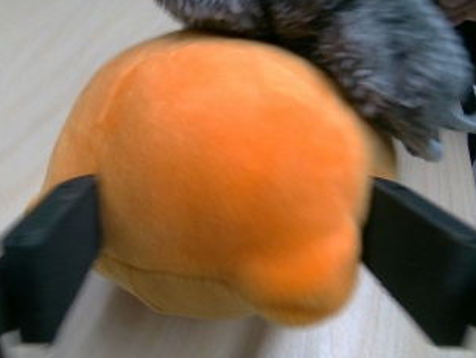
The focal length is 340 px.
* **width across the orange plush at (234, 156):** 8.4 cm
